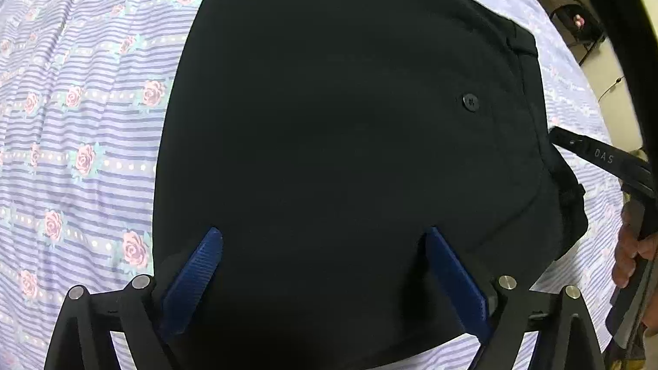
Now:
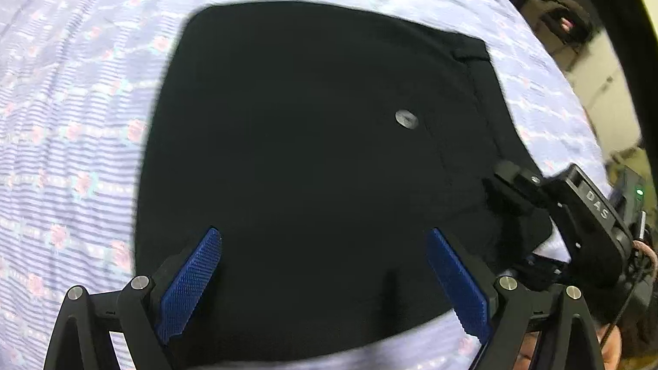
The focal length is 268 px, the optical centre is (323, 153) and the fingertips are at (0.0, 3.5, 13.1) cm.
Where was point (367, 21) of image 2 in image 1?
out of view
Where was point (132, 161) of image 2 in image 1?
[148, 132]
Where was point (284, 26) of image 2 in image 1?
out of view
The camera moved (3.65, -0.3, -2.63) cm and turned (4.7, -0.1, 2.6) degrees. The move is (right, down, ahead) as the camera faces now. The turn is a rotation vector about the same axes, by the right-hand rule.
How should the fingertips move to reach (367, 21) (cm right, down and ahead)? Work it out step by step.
In image 1: out of view, so can't triangulate
Depth by eye ≈ 24.0 cm
Right of the camera ≈ 4.3 cm
Down from the camera ≈ -13.1 cm
Offset = (right, down, depth) - fingertips = (4.3, -13.1, 24.0) - (0.0, 3.5, 13.1) = (4.3, -16.6, 10.9) cm
If I closed now, would that point be between the fingertips? no
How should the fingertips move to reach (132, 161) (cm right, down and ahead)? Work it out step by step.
In image 1: (148, 132)
Lens distortion: too large to triangulate
Depth by eye ≈ 15.6 cm
Right of the camera ≈ -13.7 cm
Down from the camera ≈ 0.6 cm
Offset = (right, down, depth) - fingertips = (-13.7, 0.6, 15.6) - (0.0, 3.5, 13.1) = (-13.7, -2.9, 2.5) cm
If I closed now, would that point be between the fingertips? no
